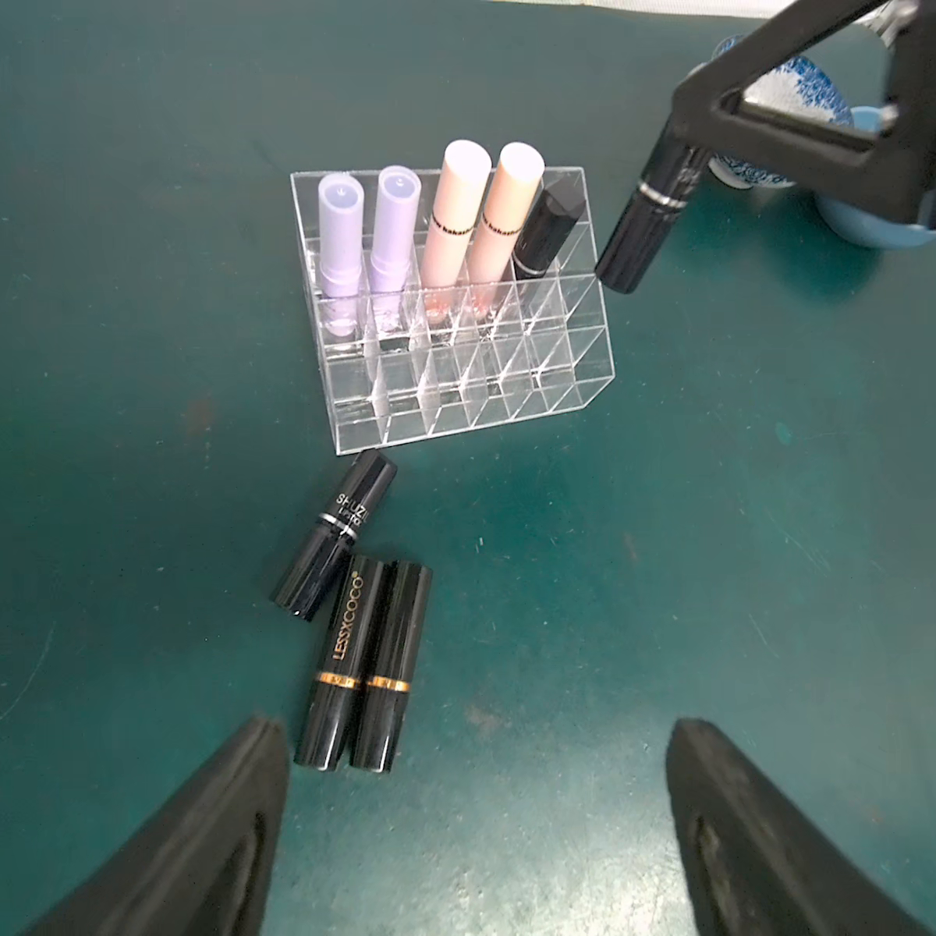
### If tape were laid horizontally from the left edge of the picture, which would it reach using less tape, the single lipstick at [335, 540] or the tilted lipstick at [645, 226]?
the single lipstick

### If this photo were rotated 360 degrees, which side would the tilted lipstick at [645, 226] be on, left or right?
right

